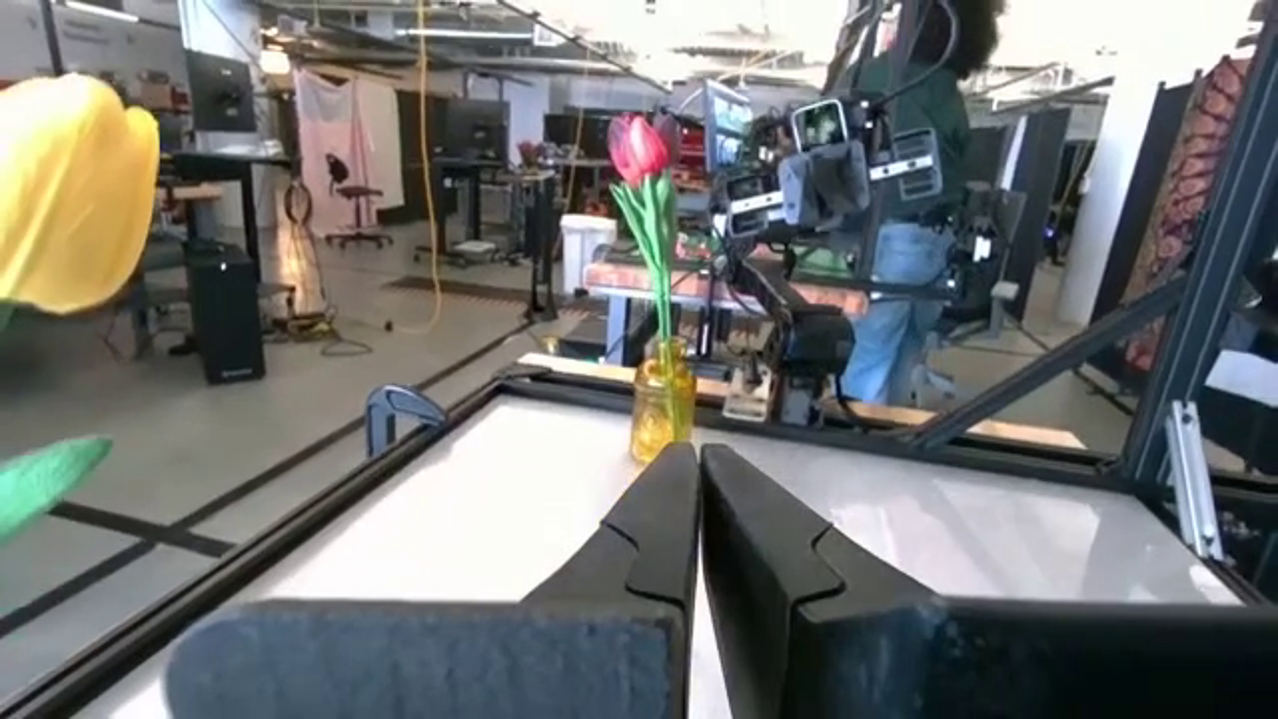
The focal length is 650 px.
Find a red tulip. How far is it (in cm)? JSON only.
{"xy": [636, 148], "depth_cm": 53.0}
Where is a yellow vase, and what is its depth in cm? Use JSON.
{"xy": [663, 376], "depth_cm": 64.1}
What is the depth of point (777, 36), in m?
4.744
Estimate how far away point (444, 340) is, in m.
3.844
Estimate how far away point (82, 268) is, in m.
0.126
